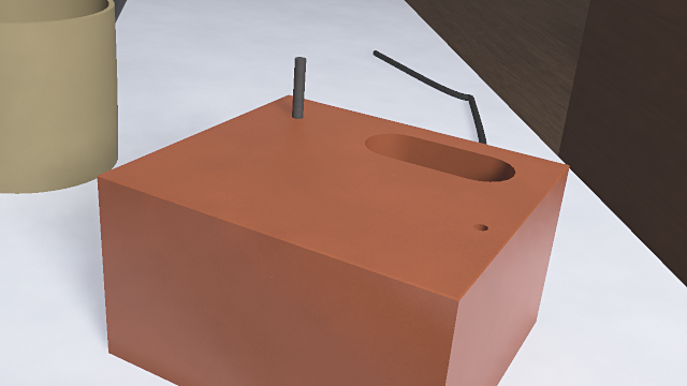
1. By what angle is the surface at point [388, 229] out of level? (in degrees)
0 deg.
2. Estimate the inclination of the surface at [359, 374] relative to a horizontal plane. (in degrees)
90 deg.
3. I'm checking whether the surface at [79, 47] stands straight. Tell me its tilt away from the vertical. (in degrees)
1 deg.
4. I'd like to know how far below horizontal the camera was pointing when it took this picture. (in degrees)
25 deg.
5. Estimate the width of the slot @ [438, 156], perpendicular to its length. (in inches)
1.0 inches.
